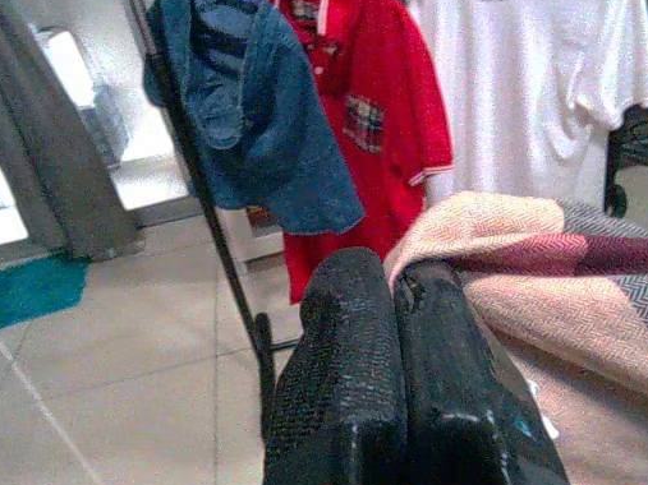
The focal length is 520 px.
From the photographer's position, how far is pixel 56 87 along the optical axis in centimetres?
134.8

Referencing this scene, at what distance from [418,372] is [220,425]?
1106 millimetres

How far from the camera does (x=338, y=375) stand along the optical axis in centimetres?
6.0

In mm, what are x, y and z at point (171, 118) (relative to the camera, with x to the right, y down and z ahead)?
(-227, -187, 781)

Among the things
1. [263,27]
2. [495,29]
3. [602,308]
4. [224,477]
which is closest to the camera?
[602,308]

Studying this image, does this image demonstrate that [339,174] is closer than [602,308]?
No

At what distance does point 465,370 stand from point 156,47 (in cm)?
77.9

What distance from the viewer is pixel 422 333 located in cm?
6.7

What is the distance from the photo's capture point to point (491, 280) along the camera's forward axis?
0.325 feet

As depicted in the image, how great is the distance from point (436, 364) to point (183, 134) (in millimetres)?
790

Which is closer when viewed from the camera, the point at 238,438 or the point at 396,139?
the point at 396,139

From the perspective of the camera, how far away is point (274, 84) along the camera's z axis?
2.357 feet

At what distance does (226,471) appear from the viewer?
1.00 metres

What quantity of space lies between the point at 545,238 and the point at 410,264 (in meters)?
0.03

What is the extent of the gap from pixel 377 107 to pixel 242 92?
0.20 meters

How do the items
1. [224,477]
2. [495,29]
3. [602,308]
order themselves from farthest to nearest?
[224,477]
[495,29]
[602,308]

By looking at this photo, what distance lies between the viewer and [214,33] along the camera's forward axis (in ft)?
2.42

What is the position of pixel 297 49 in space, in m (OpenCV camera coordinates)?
(-0.035, -0.255, 0.681)

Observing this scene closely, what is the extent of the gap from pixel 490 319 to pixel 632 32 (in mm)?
809

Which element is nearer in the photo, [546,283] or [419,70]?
[546,283]

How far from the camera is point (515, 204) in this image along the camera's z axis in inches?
3.24

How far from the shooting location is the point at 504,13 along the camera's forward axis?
0.80 metres

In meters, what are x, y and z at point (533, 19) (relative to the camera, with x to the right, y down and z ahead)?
(0.322, -0.342, 0.776)
